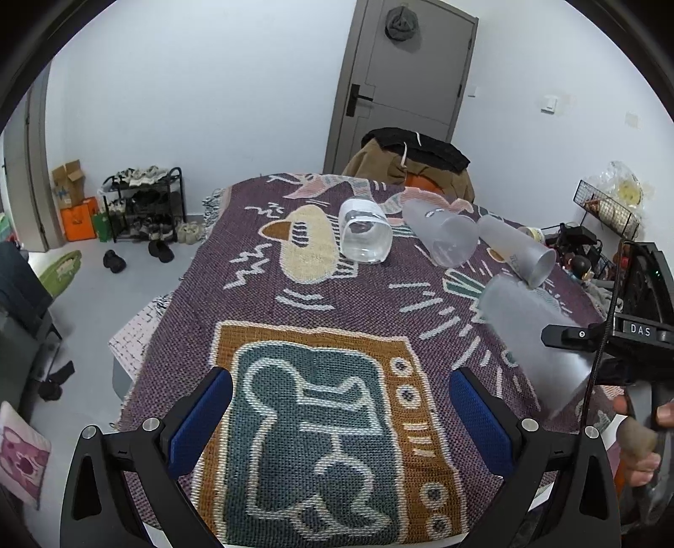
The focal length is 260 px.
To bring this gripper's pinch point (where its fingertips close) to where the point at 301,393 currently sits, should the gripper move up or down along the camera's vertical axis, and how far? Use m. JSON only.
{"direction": "down", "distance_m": 0.041}

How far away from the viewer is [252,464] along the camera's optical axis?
0.452 feet

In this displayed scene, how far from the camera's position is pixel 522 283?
0.398 m

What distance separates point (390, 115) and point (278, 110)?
742mm

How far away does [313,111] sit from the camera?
53.83 inches

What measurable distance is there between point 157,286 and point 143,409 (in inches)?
55.45

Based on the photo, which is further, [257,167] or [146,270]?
[257,167]

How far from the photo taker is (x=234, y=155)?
57.88 inches

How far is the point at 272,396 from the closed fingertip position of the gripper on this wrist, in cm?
8.2

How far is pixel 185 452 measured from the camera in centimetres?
6.1

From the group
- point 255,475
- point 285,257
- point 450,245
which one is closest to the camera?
point 255,475

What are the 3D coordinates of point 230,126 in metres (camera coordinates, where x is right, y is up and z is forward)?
(-0.713, 1.090, 1.331)

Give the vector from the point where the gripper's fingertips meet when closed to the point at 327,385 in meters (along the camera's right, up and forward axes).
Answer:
(-0.010, -0.038, 0.068)

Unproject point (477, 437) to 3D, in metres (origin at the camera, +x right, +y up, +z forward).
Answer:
(0.052, -0.055, 0.077)

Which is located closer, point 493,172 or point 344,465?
point 344,465

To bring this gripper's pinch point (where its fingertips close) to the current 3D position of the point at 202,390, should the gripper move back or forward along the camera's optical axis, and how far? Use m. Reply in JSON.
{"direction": "back", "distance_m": 0.045}

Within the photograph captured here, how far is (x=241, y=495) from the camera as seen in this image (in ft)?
0.386

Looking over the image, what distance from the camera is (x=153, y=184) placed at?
1.249 metres

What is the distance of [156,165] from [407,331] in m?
2.012

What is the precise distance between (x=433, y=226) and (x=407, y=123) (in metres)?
1.599

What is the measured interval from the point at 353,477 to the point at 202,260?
28.4cm

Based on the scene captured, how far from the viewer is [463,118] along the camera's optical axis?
4.531 feet

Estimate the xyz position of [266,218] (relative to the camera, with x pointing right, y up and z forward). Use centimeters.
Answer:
(-11.7, 11.9, 39.4)

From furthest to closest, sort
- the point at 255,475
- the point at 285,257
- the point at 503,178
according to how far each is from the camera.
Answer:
the point at 503,178, the point at 285,257, the point at 255,475

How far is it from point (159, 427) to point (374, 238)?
0.968ft

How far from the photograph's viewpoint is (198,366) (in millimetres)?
184

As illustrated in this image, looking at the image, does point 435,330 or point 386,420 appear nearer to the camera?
point 386,420
